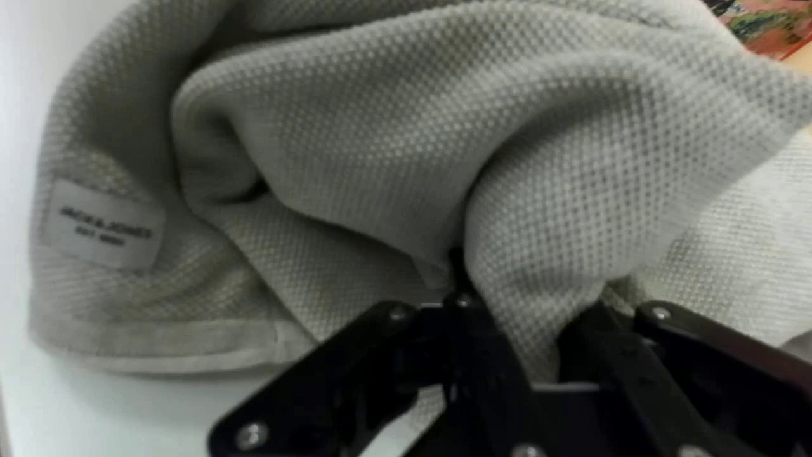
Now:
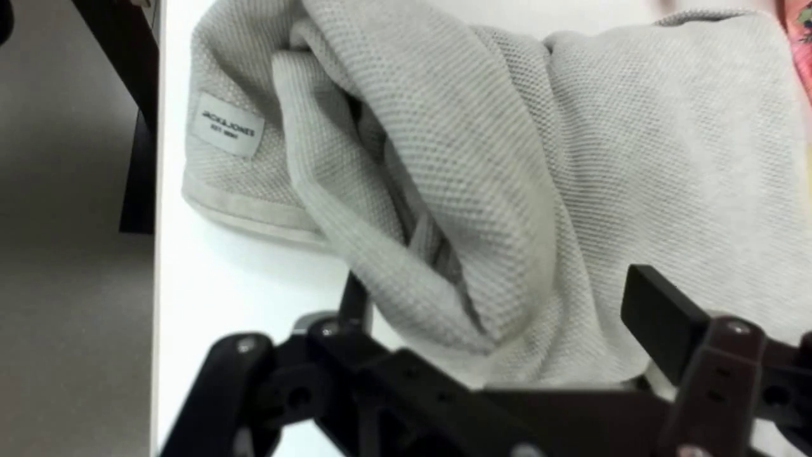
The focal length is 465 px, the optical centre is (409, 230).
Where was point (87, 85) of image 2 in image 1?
out of view
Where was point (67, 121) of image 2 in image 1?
out of view
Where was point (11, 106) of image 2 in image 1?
out of view
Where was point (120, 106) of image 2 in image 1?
out of view
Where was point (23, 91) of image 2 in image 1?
out of view
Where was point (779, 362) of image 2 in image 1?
on the gripper
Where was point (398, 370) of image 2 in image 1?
on the gripper
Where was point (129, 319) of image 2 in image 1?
out of view
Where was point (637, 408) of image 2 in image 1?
on the gripper
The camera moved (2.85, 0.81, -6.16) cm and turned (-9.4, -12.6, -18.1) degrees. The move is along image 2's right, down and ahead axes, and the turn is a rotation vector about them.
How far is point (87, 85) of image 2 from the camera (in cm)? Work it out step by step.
Match in image 1: out of view, so can't triangulate
Estimated depth ≈ 102.1 cm
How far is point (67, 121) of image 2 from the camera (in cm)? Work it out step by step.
Match in image 1: out of view, so can't triangulate
Estimated depth ≈ 99.8 cm
